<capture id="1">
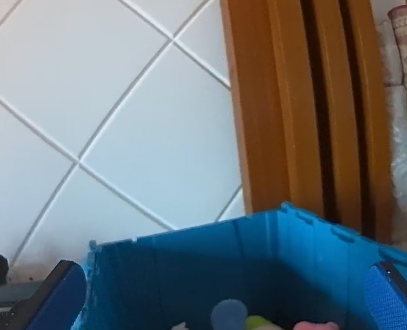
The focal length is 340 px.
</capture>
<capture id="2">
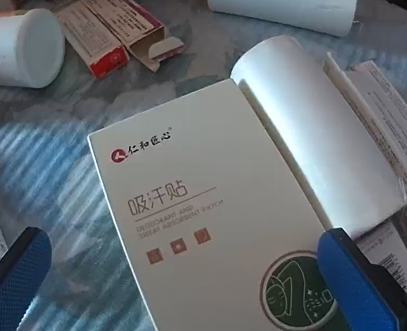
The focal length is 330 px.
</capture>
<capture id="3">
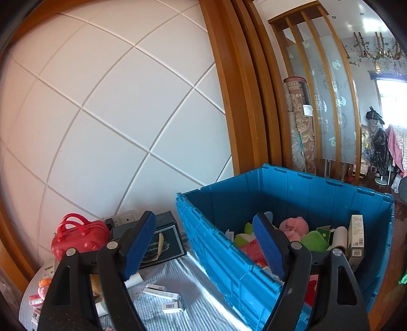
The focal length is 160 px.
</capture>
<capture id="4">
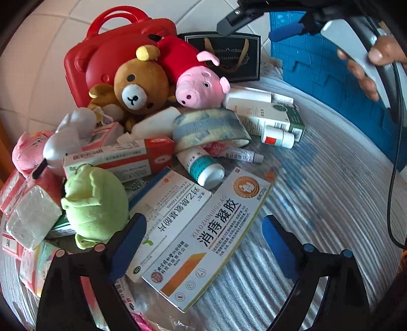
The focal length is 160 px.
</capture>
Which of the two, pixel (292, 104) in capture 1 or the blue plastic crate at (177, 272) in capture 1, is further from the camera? pixel (292, 104) in capture 1
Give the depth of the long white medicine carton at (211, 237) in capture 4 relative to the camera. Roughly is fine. 119 mm
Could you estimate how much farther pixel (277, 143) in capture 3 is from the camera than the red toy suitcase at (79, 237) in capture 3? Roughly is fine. 487 mm
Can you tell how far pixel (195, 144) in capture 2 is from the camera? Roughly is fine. 138 mm
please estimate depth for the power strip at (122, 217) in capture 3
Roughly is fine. 695 mm
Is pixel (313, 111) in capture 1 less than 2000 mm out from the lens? yes
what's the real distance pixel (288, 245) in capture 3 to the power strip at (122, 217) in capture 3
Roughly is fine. 794 mm
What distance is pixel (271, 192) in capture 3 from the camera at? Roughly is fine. 610 mm
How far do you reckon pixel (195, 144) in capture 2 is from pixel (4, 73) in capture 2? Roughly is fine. 130 mm
